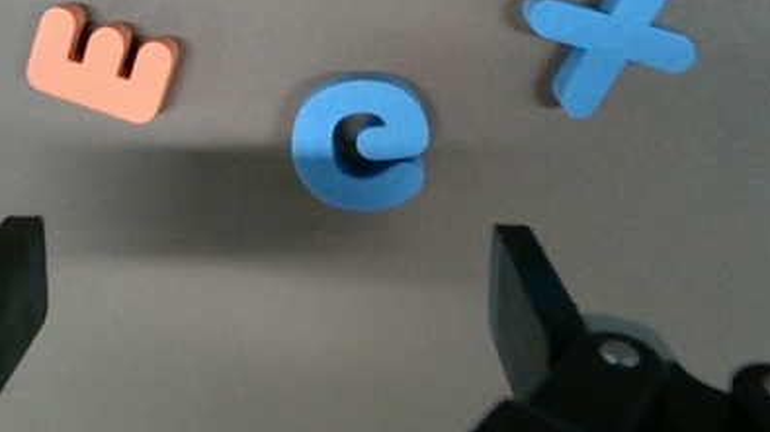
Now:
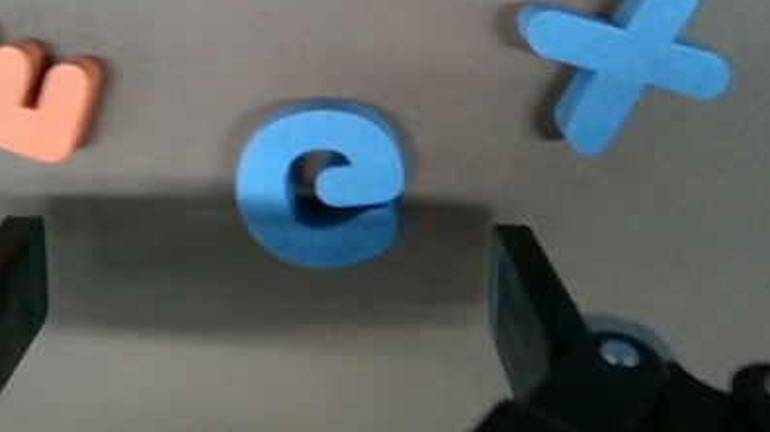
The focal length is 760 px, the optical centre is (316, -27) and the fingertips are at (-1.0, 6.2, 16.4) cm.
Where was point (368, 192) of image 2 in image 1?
[399, 148]
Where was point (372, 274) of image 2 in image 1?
[402, 218]
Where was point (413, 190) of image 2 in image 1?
[436, 146]
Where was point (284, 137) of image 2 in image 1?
[331, 103]
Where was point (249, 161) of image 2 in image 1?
[302, 123]
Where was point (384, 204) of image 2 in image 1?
[412, 158]
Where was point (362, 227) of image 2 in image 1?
[395, 177]
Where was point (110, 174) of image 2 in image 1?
[186, 133]
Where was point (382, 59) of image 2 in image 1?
[410, 39]
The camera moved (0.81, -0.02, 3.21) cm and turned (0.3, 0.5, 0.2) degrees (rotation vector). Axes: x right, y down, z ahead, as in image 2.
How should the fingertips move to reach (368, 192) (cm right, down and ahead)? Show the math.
Match in image 1: (399, 148)
Lens distortion: small
Corrected for the turn = (399, 148) rotated by (-0.3, -0.5, -0.2) degrees = (393, 152)
Disparity in y = 152 - 192 = -40 px
Pixels from centre = 152 - (-27) = 179 px
Depth = (focal length * move down - pixels from centre * move ahead) / disparity = (760 * (-0.02) - 179 * 3.21) / (-40) = (-15.2 - 574.59) / (-40) = -589.79 / (-40) = 14.7 cm
Right of the camera = (x - centre x) * depth / focal length = (368 - 316) * 14.7 / 760 = 1.0 cm
Down from the camera = (y - centre y) * depth / focal length = (192 - (-27)) * 14.7 / 760 = 4.2 cm
Offset = (right, down, depth) - fingertips = (1.0, 4.2, 14.7) - (-1.0, 6.2, 16.4) = (2.0, -2.0, -1.7) cm
Would the fingertips close on that exact spot? no
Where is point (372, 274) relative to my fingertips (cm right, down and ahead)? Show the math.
Match in image 1: (402, 218)
Lens distortion: small
Corrected for the turn = (402, 218) rotated by (-0.3, -0.5, -0.2) degrees = (396, 222)
Disparity in y = 222 - 274 = -52 px
Pixels from centre = 222 - (-27) = 249 px
Depth = (focal length * move down - pixels from centre * move ahead) / disparity = (760 * (-0.02) - 249 * 3.21) / (-52) = (-15.2 - 799.29) / (-52) = -814.49 / (-52) = 15.7 cm
Right of the camera = (x - centre x) * depth / focal length = (372 - 316) * 15.7 / 760 = 1.2 cm
Down from the camera = (y - centre y) * depth / focal length = (274 - (-27)) * 15.7 / 760 = 6.2 cm
Offset = (right, down, depth) - fingertips = (1.2, 6.2, 15.7) - (-1.0, 6.2, 16.4) = (2.2, 0.0, -0.7) cm
Would the fingertips close on that exact spot? maybe
